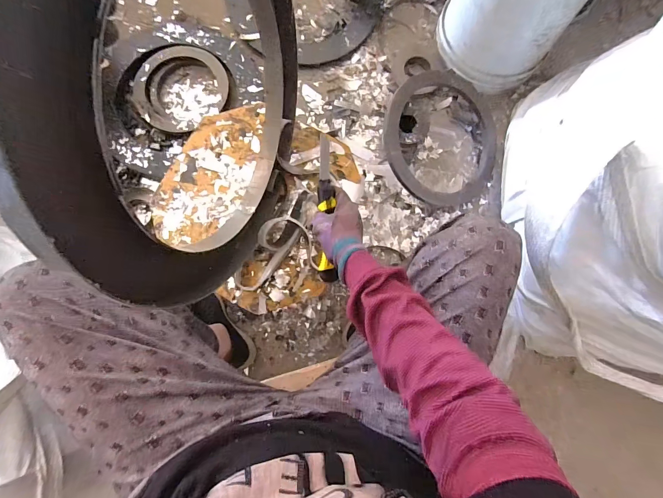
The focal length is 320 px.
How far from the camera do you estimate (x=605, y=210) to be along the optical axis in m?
0.502

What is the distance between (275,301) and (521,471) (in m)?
0.429

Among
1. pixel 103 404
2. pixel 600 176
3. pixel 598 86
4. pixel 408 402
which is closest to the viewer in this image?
pixel 408 402

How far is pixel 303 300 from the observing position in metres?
0.579

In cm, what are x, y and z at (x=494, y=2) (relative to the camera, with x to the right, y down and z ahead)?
(36.6, -55.3, 72.0)

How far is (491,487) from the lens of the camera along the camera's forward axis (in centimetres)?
23.3

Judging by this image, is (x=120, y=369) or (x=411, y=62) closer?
(x=120, y=369)

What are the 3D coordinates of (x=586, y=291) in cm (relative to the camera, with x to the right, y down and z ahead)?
(47.3, 7.9, 59.4)

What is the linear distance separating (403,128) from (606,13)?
0.839 m

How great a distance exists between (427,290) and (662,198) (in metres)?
0.336

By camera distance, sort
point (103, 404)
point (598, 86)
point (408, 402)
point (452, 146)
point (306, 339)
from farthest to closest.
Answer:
point (452, 146), point (306, 339), point (598, 86), point (103, 404), point (408, 402)

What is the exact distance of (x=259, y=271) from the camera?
583mm

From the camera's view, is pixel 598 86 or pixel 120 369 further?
pixel 598 86

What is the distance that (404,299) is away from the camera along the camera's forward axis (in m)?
0.364

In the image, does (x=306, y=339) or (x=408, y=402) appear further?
(x=306, y=339)

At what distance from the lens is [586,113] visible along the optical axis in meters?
0.622

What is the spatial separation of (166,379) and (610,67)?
0.916m

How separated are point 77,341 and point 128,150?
2.057 ft

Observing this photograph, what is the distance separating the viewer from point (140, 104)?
34.63 inches

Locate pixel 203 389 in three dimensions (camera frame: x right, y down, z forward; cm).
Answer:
(-17.7, 19.4, 44.3)

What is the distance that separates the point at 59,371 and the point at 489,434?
47.2 cm

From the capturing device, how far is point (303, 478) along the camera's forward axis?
297 millimetres

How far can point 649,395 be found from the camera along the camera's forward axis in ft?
2.088
